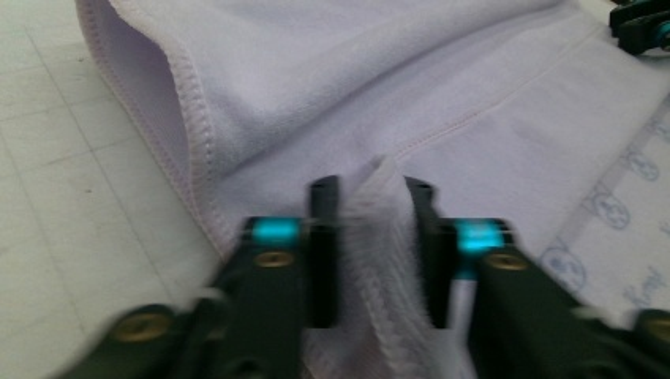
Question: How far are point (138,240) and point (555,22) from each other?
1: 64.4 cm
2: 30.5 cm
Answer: 2

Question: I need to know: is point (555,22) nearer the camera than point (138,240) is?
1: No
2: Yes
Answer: 1

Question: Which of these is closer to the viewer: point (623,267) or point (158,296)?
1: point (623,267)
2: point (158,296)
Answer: 2

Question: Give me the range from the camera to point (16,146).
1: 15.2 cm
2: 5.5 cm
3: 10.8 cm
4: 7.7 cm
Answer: 3

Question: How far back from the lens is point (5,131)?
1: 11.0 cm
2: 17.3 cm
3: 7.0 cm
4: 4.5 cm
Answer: 1

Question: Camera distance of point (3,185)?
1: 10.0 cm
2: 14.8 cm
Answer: 1

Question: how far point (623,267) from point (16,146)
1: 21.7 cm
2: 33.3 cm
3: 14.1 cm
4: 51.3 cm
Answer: 1

